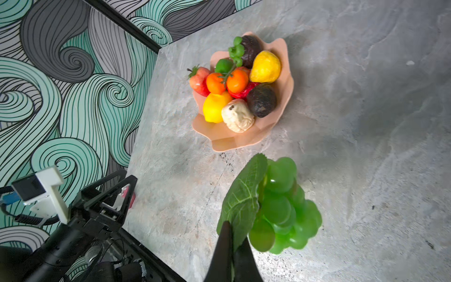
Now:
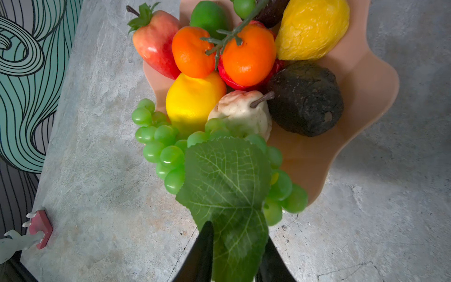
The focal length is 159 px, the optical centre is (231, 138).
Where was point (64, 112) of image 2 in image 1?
[143, 126]
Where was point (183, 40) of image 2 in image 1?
[211, 78]
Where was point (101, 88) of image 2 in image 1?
[166, 109]
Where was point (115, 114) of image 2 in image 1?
[174, 123]
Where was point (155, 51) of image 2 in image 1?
[199, 84]
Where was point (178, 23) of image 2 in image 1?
[209, 71]
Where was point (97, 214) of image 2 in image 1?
[162, 182]
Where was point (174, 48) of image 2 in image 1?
[207, 82]
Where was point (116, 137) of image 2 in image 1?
[174, 136]
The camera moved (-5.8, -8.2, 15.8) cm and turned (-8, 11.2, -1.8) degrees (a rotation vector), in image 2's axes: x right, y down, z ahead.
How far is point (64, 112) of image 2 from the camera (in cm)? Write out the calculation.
Same point in image 1: (143, 126)
Lens distortion: small
With the camera's turn undone = (143, 126) rotated by (8, -11.2, 1.8) degrees = (95, 96)
Disparity in x = 95 - 64 = 31 px
Pixels from centre = 95 - 231 = -136 px
Depth = (focal length * move right - pixels from centre * move ahead) / disparity = (159 * (-5.8) - (-136) * 15.8) / 31 = (-922.2 - (-2148.8)) / 31 = 1226.6 / 31 = 39.6 cm
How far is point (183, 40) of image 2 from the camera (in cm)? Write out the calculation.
Same point in image 1: (211, 78)
Lens distortion: small, but non-square pixels can throw off triangulation
Estimated depth ~ 14.1 cm
